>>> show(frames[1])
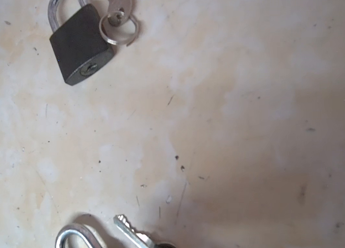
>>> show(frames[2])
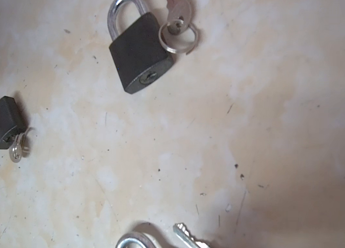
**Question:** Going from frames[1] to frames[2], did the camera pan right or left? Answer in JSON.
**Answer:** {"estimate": "left"}

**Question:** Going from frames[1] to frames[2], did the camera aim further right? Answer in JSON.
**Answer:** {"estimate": "no"}

